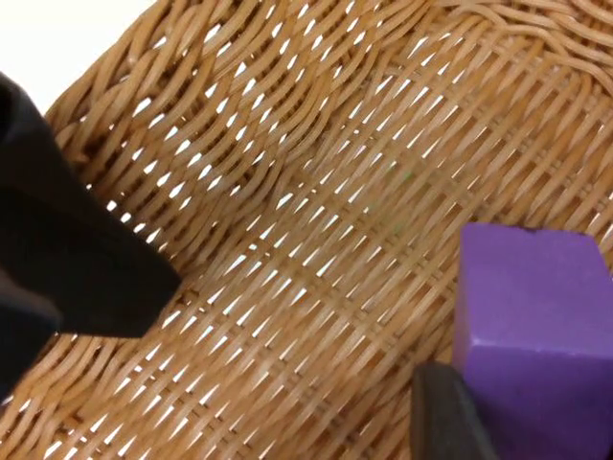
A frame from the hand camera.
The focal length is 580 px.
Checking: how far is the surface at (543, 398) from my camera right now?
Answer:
Roughly 109 millimeters from the viewpoint.
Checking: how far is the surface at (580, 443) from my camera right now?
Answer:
Roughly 117 millimeters from the viewpoint.
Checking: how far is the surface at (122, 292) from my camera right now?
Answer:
Roughly 157 millimeters from the viewpoint.
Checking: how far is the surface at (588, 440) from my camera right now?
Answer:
Roughly 117 millimeters from the viewpoint.
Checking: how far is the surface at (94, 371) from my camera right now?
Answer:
Roughly 184 millimeters from the viewpoint.
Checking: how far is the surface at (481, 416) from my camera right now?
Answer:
Roughly 113 millimeters from the viewpoint.
